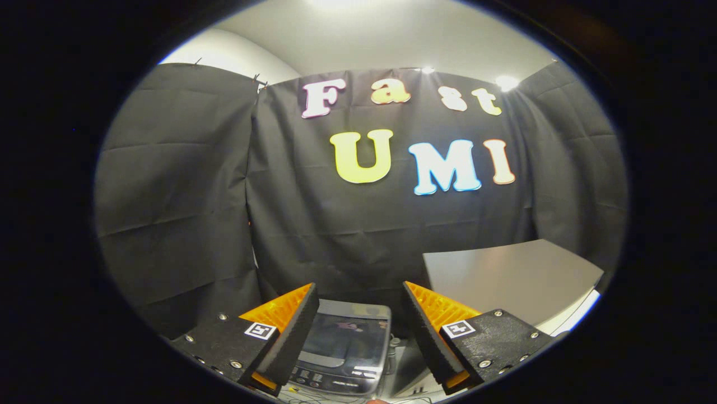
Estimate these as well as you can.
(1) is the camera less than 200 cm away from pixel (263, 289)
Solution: Yes
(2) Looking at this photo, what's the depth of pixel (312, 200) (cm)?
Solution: 90.9 cm
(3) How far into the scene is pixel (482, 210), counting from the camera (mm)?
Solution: 822 mm
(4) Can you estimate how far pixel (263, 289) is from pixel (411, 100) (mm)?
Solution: 1477 mm
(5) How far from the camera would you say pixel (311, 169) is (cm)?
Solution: 90.8 cm
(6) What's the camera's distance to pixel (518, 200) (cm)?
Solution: 75.8 cm
